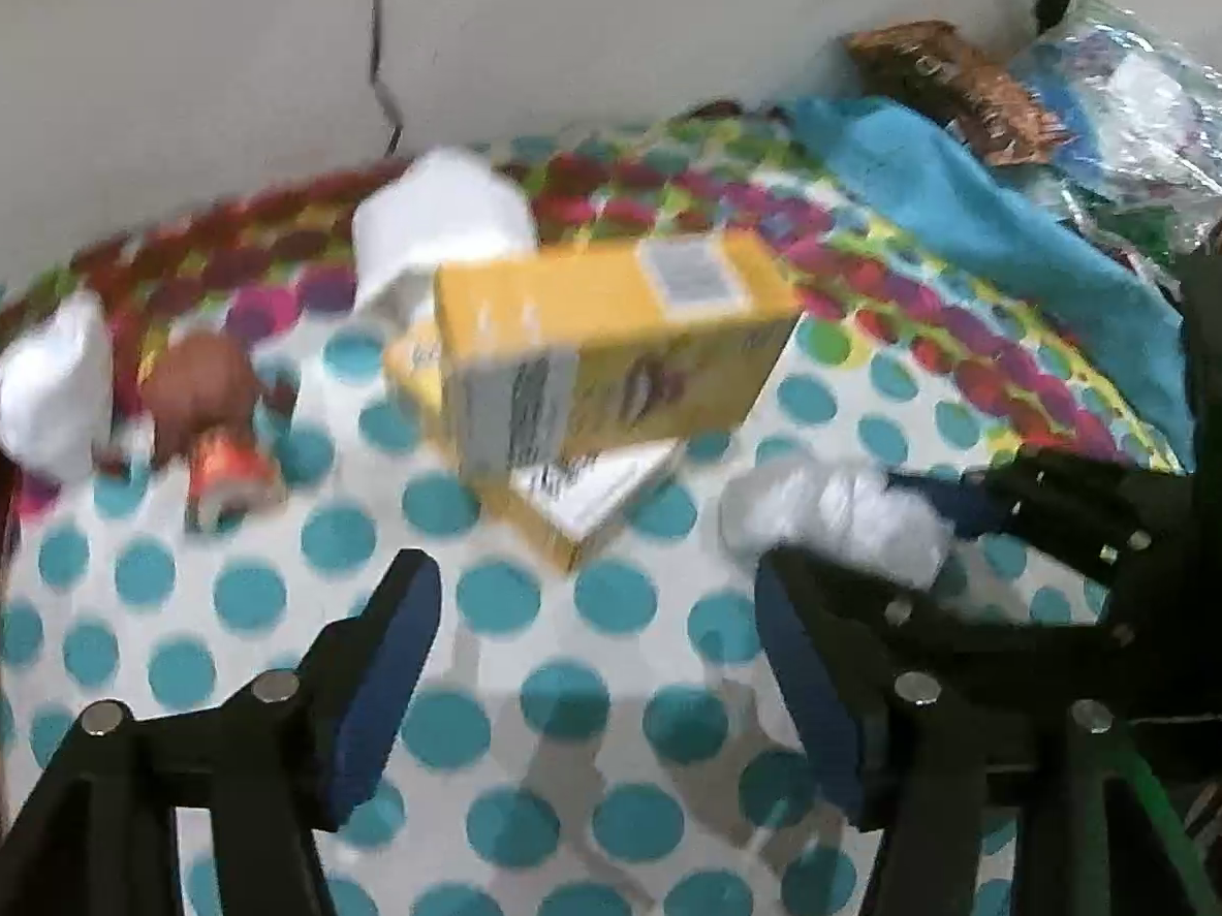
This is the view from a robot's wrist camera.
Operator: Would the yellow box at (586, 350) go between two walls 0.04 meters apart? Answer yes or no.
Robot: No.
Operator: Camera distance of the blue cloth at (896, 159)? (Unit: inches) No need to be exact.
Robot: The blue cloth at (896, 159) sits about 12 inches away.
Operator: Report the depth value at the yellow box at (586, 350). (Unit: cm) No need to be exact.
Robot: 13 centimeters, roughly.
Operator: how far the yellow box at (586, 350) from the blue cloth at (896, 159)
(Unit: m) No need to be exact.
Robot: Approximately 0.27 meters.
